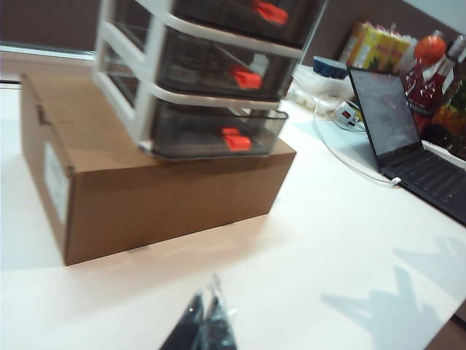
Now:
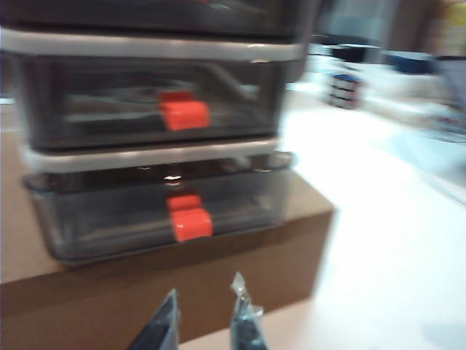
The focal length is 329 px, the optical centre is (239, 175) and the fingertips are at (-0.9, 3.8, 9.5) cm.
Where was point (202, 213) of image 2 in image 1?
[242, 138]
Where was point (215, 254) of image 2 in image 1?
[233, 168]
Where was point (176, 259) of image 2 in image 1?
[213, 168]
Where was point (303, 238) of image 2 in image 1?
[277, 167]
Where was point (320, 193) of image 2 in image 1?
[287, 143]
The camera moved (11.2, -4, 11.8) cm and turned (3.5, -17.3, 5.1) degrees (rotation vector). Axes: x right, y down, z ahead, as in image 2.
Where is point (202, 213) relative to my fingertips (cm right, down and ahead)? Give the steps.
Match in image 1: (242, 138)
Lens distortion: small
With the camera's turn undone = (242, 138) rotated by (-3.5, 17.3, -5.1) degrees = (342, 152)
Parallax in x = 342 − 202 = 140 px
Pixels from centre = 342 − 239 = 103 px
Depth = (focal length × move right − pixels from centre × move ahead) ÷ parallax = (329 × 11.2 − 103 × 11.8) ÷ 140 = (3684.8 − 1215.4) ÷ 140 = 2469.4 ÷ 140 = 17.6 cm
Right of the camera = (x − centre x) × depth ÷ focal length = (202 − 239) × 17.6 ÷ 329 = -2.0 cm
Down from the camera = (y − centre y) × depth ÷ focal length = (213 − 175) × 17.6 ÷ 329 = 2.0 cm
From the fingertips = (right, down, depth) − fingertips = (-2.0, 2.0, 17.6) − (-0.9, 3.8, 9.5) = (-1.1, -1.8, 8.1) cm
Is that point where the fingertips would close? no
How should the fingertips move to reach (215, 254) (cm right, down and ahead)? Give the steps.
Match in image 1: (233, 168)
Lens distortion: small
With the camera's turn undone = (233, 168) rotated by (-3.5, 17.3, -5.1) degrees = (335, 184)
Parallax in x = 335 − 215 = 120 px
Pixels from centre = 335 − 239 = 96 px
Depth = (focal length × move right − pixels from centre × move ahead) ÷ parallax = (329 × 11.2 − 96 × 11.8) ÷ 120 = (3684.8 − 1132.8) ÷ 120 = 2552 ÷ 120 = 21.3 cm
Right of the camera = (x − centre x) × depth ÷ focal length = (215 − 239) × 21.3 ÷ 329 = -1.6 cm
Down from the camera = (y − centre y) × depth ÷ focal length = (254 − 175) × 21.3 ÷ 329 = 5.1 cm
From the fingertips = (right, down, depth) − fingertips = (-1.6, 5.1, 21.3) − (-0.9, 3.8, 9.5) = (-0.7, 1.3, 11.8) cm
Is that point where the fingertips would close? no
